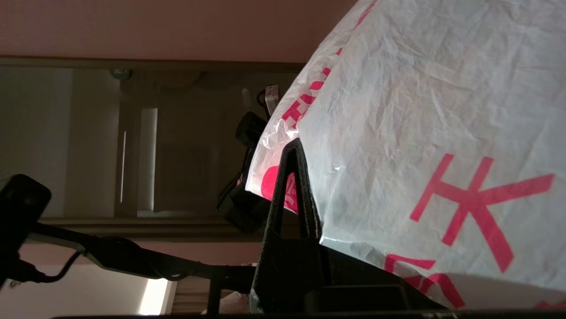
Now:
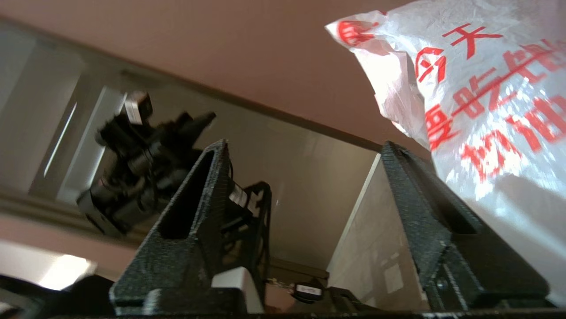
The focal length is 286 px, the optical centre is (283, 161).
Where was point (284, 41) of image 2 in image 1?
out of view
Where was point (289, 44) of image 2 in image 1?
out of view
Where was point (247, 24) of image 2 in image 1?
out of view
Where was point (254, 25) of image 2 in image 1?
out of view
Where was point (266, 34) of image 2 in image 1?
out of view
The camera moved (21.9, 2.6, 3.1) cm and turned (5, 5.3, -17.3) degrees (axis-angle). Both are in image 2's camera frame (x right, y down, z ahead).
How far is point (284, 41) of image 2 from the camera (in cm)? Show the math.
Same point in image 1: out of view, so can't triangulate
Estimated depth ≈ 56.3 cm
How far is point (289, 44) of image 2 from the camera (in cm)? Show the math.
Same point in image 1: out of view, so can't triangulate
Estimated depth ≈ 56.6 cm
